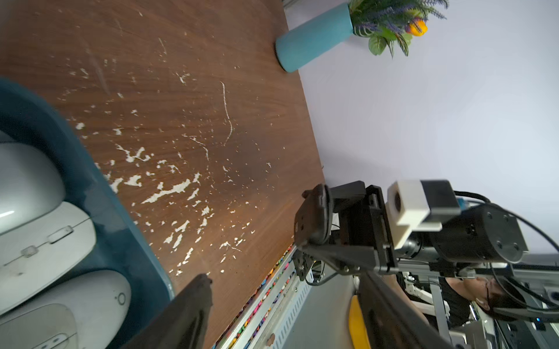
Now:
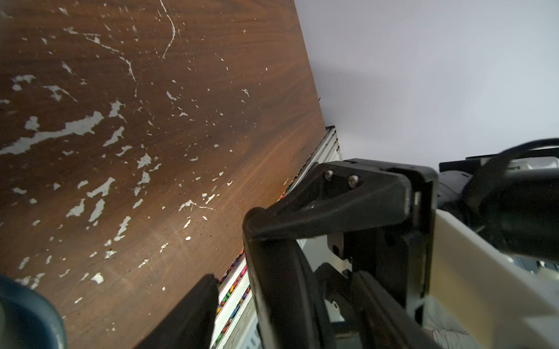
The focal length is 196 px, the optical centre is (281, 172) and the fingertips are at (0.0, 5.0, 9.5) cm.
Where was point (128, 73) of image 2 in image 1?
[205, 156]
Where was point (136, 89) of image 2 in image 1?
[208, 165]
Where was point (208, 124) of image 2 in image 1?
[243, 187]
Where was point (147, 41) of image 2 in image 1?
[217, 136]
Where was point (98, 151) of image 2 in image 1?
[184, 203]
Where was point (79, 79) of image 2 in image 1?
[183, 161]
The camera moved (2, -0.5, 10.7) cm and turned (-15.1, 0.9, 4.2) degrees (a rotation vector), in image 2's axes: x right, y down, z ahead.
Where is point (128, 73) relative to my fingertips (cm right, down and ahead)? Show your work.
Match in image 1: (205, 156)
Lens distortion: small
Without the rotation = (205, 156) rotated by (15.1, -0.9, -4.2) degrees = (194, 108)
Shift in x = 194 - 128 = 66 px
Pixels from centre = 194 - 281 = -87 px
Depth = (focal length × move right - pixels from centre × move ahead) / shift = (196 × 2 - (-87) × 10.7) / 66 = (392 - (-930.9)) / 66 = 1322.9 / 66 = 20.0 cm
Right of the camera ≈ -15.6 cm
Down from the camera ≈ -9.4 cm
Offset = (right, down, depth) - fingertips = (-15.6, -9.4, 20.0) - (0.0, 5.0, 9.5) = (-15.6, -14.4, 10.5) cm
Is that point where the fingertips would close? no
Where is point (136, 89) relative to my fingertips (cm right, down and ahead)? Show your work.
Match in image 1: (208, 165)
Lens distortion: small
Without the rotation = (208, 165) rotated by (15.1, -0.9, -4.2) degrees = (199, 117)
Shift in x = 199 - 136 = 63 px
Pixels from centre = 199 - 281 = -82 px
Depth = (focal length × move right - pixels from centre × move ahead) / shift = (196 × 2 - (-82) × 10.7) / 63 = (392 - (-877.4)) / 63 = 1269.4 / 63 = 20.1 cm
Right of the camera ≈ -14.8 cm
Down from the camera ≈ -8.0 cm
Offset = (right, down, depth) - fingertips = (-14.8, -8.0, 20.1) - (0.0, 5.0, 9.5) = (-14.8, -13.0, 10.6) cm
Is that point where the fingertips would close? no
